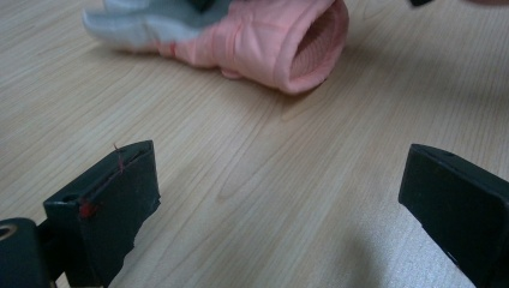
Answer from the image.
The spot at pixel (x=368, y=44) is 0.000m above the table.
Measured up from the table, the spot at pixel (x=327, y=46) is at 0.018m.
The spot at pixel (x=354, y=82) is 0.000m above the table.
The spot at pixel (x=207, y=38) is 0.027m above the table.
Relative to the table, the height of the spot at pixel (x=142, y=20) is 0.029m.
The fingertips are 0.022m off the table.
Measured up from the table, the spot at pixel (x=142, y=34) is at 0.020m.
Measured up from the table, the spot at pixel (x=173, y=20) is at 0.030m.
